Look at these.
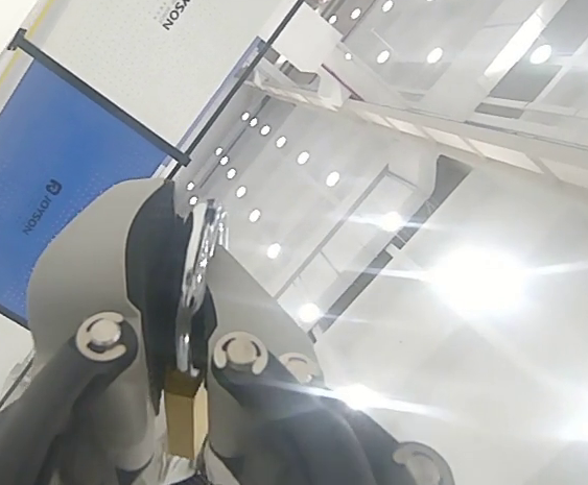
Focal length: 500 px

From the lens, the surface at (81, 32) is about 257 cm away.
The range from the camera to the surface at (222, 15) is 268 cm.
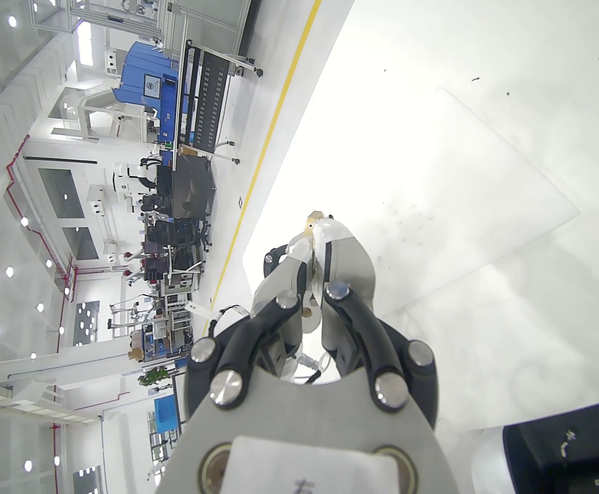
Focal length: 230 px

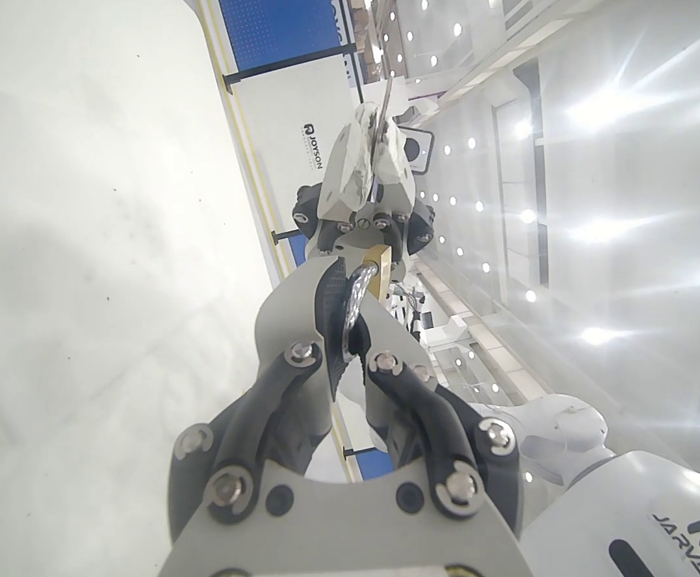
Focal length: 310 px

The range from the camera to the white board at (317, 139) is 285 cm.
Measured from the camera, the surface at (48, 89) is 21 cm away.
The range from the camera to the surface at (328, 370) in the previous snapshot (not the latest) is 48 cm.
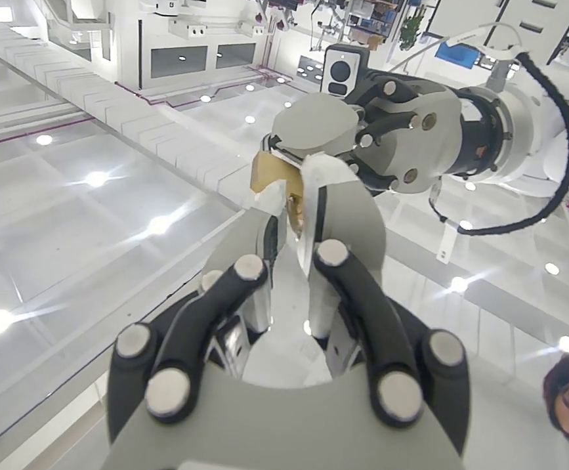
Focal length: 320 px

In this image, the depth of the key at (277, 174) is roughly 15 cm.
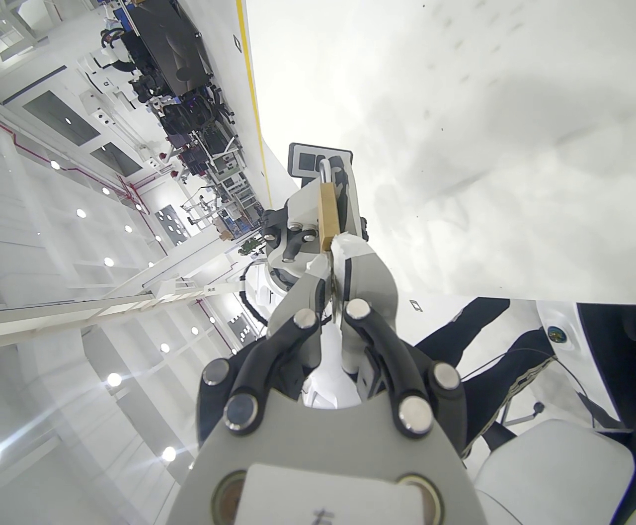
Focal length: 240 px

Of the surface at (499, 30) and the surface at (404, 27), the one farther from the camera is the surface at (404, 27).
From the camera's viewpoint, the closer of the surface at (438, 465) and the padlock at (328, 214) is the surface at (438, 465).
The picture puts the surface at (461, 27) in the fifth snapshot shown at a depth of 17 cm.
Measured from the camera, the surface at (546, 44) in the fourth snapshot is 146 cm away.
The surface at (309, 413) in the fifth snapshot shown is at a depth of 7 cm.
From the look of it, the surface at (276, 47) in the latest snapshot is 39 cm from the camera.
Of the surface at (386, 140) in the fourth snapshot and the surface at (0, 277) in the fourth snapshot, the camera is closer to the surface at (386, 140) in the fourth snapshot.
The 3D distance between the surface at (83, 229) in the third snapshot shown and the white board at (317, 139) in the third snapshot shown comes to 294 cm.
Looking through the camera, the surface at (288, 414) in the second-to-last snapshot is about 7 cm away.
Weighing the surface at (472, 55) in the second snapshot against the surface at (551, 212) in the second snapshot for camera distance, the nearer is the surface at (551, 212) in the second snapshot.
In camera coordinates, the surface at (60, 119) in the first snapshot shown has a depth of 274 cm.
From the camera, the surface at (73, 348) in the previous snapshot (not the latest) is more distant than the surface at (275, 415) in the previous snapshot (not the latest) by 251 cm.
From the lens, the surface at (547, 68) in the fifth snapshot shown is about 14 cm away.
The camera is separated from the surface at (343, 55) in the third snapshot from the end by 262 cm.
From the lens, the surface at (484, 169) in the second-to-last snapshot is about 24 cm away.
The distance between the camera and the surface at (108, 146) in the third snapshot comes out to 27 cm.
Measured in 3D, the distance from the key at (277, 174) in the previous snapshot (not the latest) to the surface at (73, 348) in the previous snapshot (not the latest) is 308 cm.
